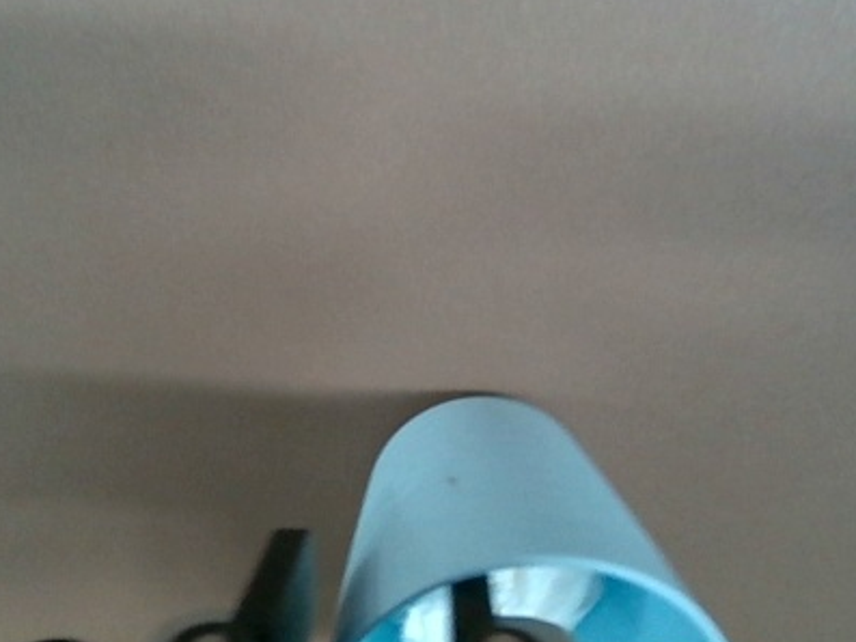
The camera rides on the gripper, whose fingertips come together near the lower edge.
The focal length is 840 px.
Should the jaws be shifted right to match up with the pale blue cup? yep
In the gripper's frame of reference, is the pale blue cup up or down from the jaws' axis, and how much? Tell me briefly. Approximately 2.5 centimeters up.
